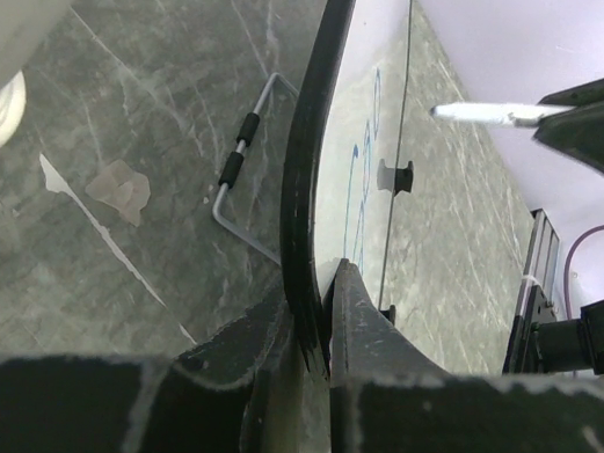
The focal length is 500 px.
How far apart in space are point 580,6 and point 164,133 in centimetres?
62.1

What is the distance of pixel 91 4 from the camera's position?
30.9 centimetres

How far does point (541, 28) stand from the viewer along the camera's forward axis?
683 millimetres

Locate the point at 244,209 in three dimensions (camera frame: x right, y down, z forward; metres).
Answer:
(-0.039, -0.012, 0.350)

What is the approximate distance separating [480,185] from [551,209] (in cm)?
24.8

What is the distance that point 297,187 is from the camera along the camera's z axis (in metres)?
0.100

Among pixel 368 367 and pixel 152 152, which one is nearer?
pixel 368 367

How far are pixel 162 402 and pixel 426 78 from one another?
659 millimetres

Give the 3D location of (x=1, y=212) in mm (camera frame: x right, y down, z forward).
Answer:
(-139, -7, 242)

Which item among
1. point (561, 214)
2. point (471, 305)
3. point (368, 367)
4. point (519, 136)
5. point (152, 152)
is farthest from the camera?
point (561, 214)

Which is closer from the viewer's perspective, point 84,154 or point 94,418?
point 94,418

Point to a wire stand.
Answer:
(230, 169)

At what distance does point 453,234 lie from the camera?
56.8 cm

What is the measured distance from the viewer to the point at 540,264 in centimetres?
74.8

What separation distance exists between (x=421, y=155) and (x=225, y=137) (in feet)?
0.931

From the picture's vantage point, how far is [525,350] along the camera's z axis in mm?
600

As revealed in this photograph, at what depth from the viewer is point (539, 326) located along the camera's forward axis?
0.627 m

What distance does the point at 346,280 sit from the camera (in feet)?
0.408
